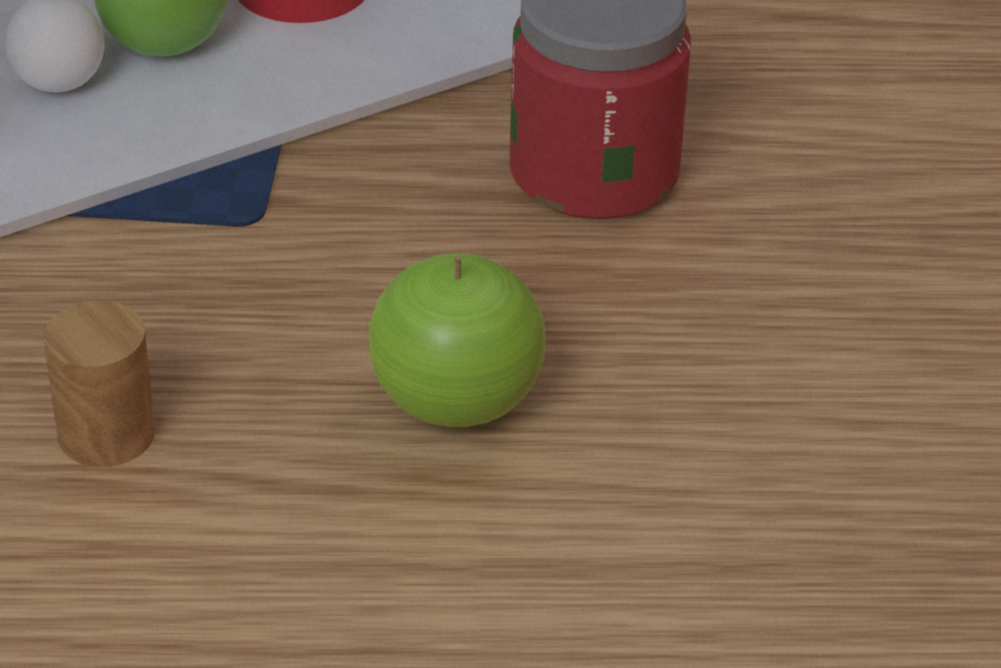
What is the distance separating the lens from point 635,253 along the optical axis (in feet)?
3.501

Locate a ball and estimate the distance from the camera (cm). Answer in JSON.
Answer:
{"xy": [55, 44], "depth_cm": 110.2}

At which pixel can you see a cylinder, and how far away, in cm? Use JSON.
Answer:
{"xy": [100, 382], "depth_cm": 93.0}

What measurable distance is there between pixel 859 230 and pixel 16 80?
15.85 inches

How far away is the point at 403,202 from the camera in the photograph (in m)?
1.091

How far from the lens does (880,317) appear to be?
3.403ft

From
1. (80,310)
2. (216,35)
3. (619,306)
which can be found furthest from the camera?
(216,35)

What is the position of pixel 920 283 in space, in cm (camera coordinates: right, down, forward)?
(18.4, -2.2, 105.5)

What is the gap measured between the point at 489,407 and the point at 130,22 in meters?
0.298

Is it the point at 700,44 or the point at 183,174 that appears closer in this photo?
the point at 183,174

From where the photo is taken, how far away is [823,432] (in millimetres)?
983

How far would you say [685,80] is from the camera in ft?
3.473

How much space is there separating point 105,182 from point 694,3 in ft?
1.059

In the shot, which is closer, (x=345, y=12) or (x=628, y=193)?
(x=628, y=193)

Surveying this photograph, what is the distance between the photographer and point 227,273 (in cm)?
105.1

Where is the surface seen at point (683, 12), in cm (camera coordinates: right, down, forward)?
(7.9, -13.9, 104.1)

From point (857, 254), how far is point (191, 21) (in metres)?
0.329

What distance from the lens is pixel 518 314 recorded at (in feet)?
3.111

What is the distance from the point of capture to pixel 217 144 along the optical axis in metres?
1.106
